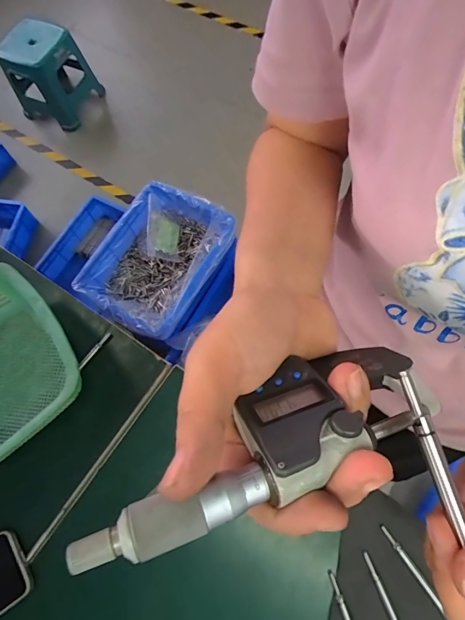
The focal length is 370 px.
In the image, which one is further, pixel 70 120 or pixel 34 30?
pixel 70 120

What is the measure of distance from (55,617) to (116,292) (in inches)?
30.00

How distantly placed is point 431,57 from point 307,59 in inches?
2.91

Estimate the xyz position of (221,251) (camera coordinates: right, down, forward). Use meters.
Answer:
(-0.030, -0.159, 1.016)

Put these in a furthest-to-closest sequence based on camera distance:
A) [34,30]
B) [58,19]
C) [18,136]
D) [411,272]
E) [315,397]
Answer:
[58,19] → [18,136] → [34,30] → [411,272] → [315,397]

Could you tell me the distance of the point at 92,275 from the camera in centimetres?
101.5

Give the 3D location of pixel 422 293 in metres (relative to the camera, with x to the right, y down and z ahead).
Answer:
(0.110, -0.009, 0.217)

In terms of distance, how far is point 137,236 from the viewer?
3.590 ft

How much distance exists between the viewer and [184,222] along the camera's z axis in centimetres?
111.3

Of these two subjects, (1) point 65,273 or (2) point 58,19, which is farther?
(2) point 58,19

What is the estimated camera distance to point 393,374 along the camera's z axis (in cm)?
18.0

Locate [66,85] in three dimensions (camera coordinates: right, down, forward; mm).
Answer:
(-599, -809, 1349)

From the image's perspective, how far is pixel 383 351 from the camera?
19.5cm

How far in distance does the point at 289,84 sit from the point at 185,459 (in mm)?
206

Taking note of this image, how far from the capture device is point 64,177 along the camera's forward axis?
1534mm

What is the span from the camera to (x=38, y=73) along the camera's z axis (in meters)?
1.230

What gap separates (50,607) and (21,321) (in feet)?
1.090

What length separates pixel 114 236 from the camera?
1.046m

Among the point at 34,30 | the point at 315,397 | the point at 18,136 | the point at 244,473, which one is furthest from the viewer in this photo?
the point at 18,136

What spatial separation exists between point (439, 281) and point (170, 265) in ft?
3.048

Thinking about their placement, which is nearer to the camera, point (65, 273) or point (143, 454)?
point (143, 454)

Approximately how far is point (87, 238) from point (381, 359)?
128.4 centimetres

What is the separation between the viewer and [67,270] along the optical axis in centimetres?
125.2
